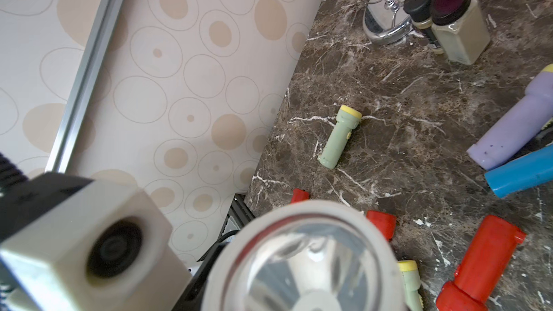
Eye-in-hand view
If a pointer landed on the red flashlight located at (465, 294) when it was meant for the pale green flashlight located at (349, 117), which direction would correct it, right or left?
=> Left.
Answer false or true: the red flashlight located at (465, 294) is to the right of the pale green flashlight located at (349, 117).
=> True.
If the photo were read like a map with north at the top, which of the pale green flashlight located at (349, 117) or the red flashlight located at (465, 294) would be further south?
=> The red flashlight.
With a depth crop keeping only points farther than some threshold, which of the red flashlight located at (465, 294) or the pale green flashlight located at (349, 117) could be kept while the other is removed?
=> The pale green flashlight.
